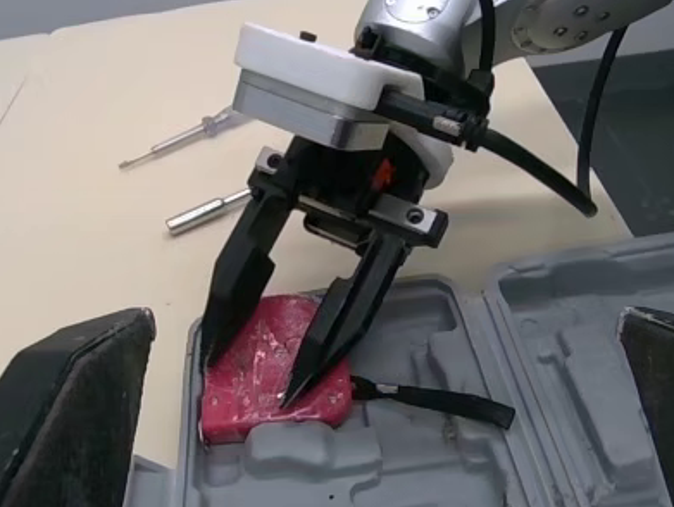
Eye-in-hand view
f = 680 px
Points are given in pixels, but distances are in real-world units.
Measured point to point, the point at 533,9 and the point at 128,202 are 25 centimetres apart.
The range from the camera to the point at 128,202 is 40 centimetres.
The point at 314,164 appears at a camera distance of 24 centimetres.
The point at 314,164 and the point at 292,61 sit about 6 centimetres from each other.
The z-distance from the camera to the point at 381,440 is 25 centimetres.
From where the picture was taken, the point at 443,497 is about 23 centimetres away.
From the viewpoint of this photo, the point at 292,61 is 19 centimetres away.
